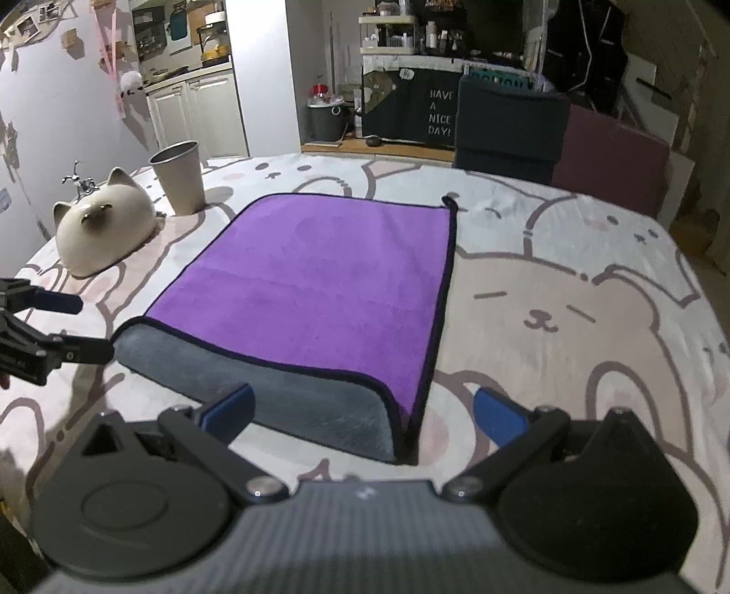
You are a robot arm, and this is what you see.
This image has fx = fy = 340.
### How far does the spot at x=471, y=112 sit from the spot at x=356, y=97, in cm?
They're about 137 centimetres apart.

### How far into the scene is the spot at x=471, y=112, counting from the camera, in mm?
Maybe 916 millimetres.

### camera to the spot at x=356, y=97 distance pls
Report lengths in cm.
The spot at x=356, y=97 sits about 196 centimetres away.

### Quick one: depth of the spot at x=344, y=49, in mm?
Roughly 1881 millimetres.

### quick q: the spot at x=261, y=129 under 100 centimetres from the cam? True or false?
false

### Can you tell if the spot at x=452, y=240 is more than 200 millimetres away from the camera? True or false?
true

